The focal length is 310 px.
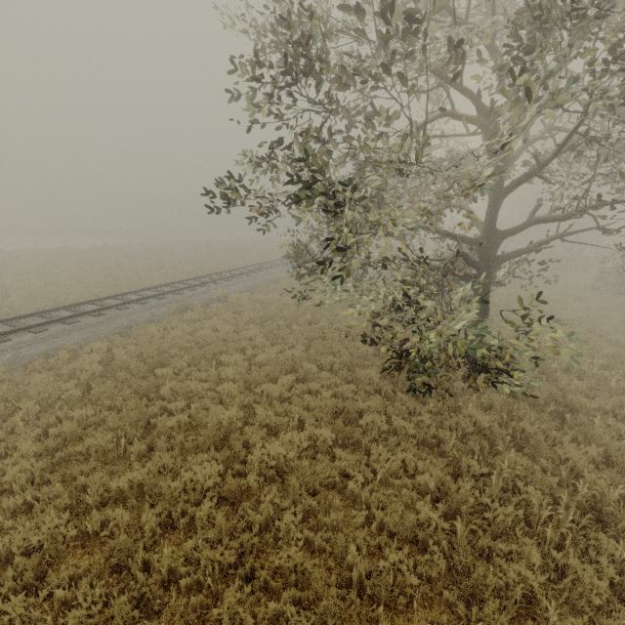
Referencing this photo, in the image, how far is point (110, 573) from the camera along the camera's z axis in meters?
4.50

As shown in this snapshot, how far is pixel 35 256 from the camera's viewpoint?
92.2 feet

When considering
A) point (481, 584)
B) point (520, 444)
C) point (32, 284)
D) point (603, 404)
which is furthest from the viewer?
point (32, 284)

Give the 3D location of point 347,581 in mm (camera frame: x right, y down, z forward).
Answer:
(491, 3807, 4422)

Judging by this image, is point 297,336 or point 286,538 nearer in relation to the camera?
point 286,538

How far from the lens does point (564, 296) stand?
20.9 metres

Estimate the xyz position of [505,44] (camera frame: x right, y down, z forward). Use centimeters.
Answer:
(327, -454, 529)

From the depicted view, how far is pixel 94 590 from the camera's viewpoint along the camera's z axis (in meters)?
4.29

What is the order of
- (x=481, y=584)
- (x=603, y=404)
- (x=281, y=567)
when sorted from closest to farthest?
(x=481, y=584) → (x=281, y=567) → (x=603, y=404)

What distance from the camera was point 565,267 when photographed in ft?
107

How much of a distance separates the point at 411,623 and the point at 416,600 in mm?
350

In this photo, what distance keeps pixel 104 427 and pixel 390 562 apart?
6350mm

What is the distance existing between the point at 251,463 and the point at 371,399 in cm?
368

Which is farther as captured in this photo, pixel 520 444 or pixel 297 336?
pixel 297 336

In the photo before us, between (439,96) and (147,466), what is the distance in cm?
1186

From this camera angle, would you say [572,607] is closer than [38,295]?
Yes

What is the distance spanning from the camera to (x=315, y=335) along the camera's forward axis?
12594 millimetres

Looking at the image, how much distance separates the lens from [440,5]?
4.43 meters

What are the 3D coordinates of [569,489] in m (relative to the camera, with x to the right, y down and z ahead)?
(4.37, 3.01, 5.31)

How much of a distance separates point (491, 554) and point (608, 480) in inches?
103

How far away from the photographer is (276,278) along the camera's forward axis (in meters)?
23.1
